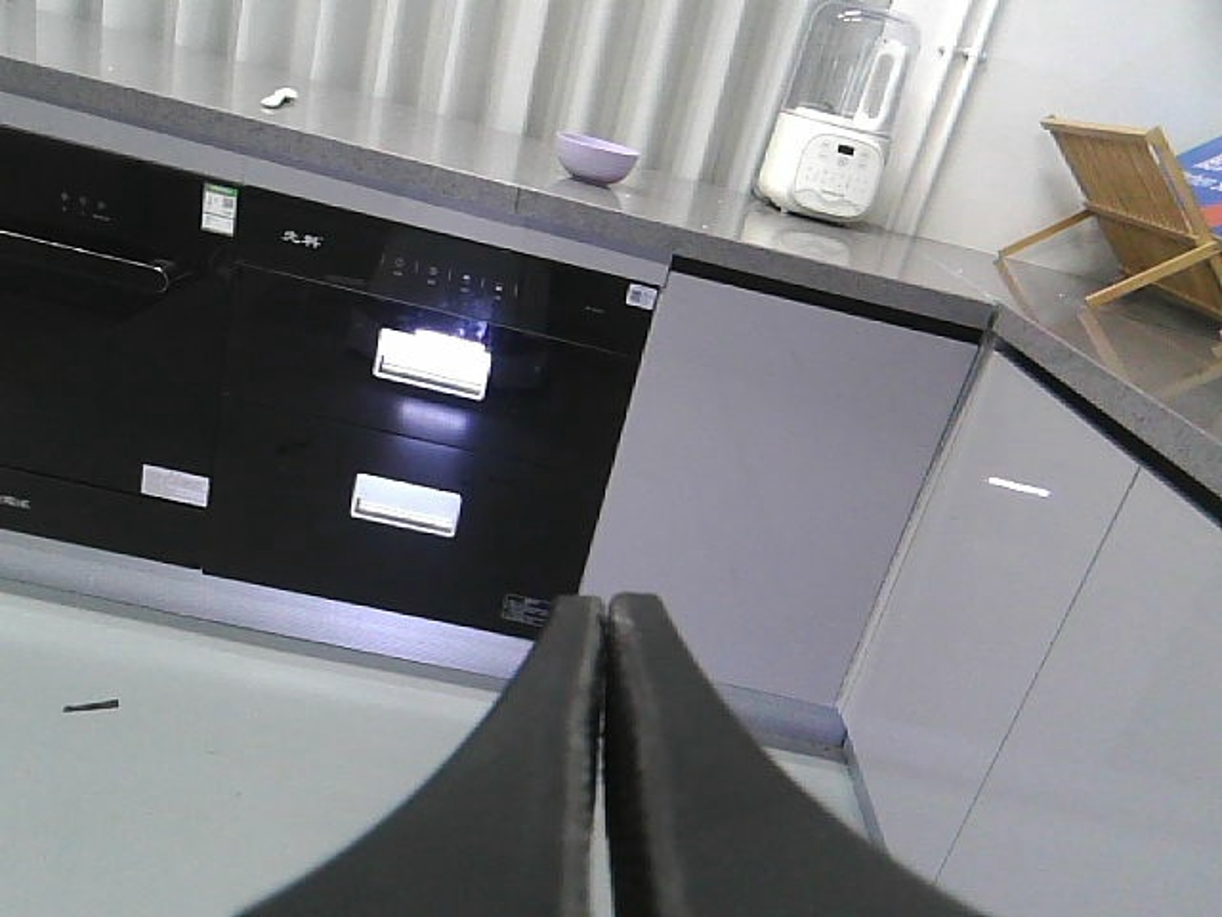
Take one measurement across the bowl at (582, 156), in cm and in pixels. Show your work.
Real size ≈ 11.7 cm
Edges: (556, 148), (629, 171)
Apparent size = √((629 - 556)² + (171 - 148)²) = 77 px
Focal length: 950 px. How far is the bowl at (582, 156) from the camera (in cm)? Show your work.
Distance from the camera = focal length · real size / apparent size = 950 · 11.7 / 77 = 144.4 cm
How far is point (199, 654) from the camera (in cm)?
154.2
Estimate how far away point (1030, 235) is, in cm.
184.7
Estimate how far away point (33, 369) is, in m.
1.408
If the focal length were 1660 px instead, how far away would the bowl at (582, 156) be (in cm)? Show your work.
Distance from the camera = focal length · real size / apparent size = 1660 · 11.7 / 77 = 252.2 cm
